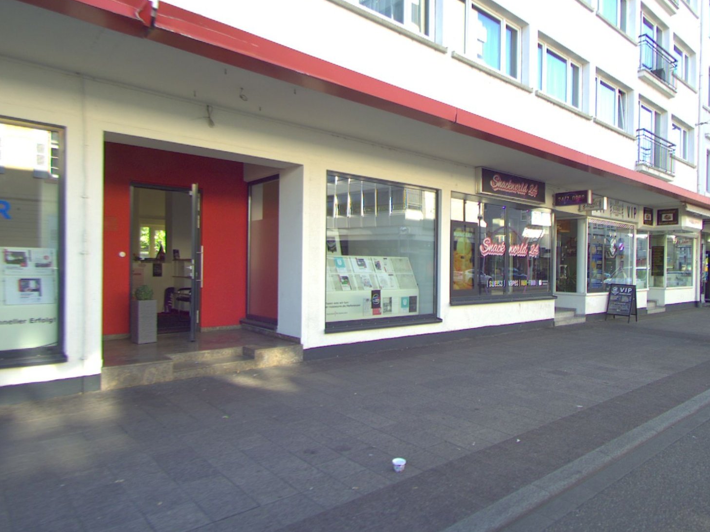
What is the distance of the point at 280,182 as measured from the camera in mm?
7565

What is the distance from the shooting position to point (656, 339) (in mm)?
9731

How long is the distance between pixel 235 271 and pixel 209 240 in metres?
0.71

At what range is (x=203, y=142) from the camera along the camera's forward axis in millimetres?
6147

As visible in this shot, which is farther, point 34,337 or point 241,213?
point 241,213

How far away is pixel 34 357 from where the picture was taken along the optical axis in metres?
5.01

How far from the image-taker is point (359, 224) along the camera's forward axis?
11.0m

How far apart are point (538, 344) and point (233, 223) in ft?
19.5

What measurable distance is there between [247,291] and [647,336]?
27.2ft

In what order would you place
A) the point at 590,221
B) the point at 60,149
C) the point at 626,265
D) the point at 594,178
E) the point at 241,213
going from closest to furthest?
the point at 60,149 → the point at 241,213 → the point at 594,178 → the point at 590,221 → the point at 626,265

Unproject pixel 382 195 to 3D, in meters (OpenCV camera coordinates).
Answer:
(0.58, -1.45, 10.38)

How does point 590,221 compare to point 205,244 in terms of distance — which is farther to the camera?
point 590,221

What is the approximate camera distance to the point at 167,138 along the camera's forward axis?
5.93 metres

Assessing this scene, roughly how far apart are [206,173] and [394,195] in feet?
12.5

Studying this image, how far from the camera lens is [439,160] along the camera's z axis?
8926 mm

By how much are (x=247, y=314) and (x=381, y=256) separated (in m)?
2.63

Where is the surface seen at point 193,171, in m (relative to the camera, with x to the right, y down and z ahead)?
(-2.66, -1.49, 8.06)

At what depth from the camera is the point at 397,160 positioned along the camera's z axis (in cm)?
829

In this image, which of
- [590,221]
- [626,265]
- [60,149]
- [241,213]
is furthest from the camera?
[626,265]

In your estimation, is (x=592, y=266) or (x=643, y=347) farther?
(x=592, y=266)

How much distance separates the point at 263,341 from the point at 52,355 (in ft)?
8.64

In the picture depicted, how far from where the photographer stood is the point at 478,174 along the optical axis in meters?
9.64

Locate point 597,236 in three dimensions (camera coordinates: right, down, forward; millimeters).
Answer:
(6602, -771, 13045)
